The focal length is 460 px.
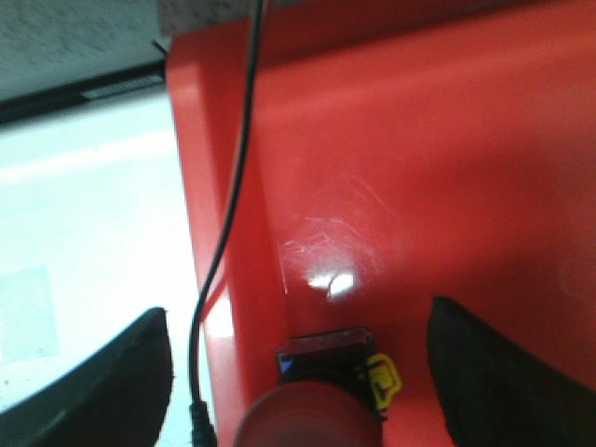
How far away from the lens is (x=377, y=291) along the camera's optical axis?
0.181 meters

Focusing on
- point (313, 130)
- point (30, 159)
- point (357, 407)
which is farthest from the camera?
point (30, 159)

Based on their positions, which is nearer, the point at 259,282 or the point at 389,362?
the point at 389,362

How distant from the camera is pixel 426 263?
7.07 inches

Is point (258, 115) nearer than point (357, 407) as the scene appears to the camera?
No

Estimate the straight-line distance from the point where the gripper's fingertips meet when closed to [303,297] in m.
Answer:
0.069

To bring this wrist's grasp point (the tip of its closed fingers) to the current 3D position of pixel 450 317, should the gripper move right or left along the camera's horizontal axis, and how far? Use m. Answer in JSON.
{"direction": "right", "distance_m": 0.031}

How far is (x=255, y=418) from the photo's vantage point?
10.7 cm

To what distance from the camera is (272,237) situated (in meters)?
0.188

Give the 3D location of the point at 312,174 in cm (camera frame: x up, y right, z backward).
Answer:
(1.6, 0.7, -18.9)

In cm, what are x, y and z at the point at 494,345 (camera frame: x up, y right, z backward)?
(-2.5, 3.8, -8.8)

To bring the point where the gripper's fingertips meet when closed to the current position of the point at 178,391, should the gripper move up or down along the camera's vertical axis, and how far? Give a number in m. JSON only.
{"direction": "down", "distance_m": 0.044}

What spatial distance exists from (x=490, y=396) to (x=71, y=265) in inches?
7.31

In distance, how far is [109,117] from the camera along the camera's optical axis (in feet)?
0.693

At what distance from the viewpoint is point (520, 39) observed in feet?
0.584

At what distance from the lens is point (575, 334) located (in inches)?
6.64

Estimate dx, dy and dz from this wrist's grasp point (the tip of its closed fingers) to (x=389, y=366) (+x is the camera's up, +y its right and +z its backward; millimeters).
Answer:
(-15, 26, -23)

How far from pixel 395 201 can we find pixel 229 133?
70 millimetres

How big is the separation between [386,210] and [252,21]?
0.086 m

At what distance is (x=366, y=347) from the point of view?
0.144 meters

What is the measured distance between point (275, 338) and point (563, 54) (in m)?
0.154

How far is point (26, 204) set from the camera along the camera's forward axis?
0.708ft

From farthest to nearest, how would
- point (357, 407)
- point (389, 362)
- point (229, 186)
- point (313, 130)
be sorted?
point (313, 130) > point (229, 186) > point (389, 362) > point (357, 407)

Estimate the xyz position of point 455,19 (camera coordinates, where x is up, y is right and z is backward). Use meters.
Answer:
(0.075, 0.063, -0.180)

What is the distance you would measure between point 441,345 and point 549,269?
0.090m

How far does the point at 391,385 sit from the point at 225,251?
0.230 ft

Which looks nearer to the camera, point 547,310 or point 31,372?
point 547,310
